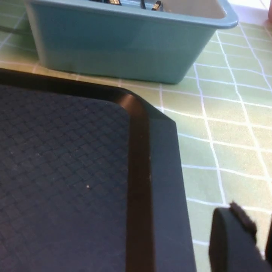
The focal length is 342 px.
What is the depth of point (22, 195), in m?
0.25
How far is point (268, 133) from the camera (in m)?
0.36
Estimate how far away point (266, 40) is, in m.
0.54
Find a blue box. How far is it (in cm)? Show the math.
Location: (124, 45)
Endpoints: (35, 42), (208, 42)
Apparent size = 208 − 35 = 173 px
Physical size ≈ 17.9 cm
Depth = focal length × physical size / apparent size = 342 × 17.9 / 173 = 35.4 cm
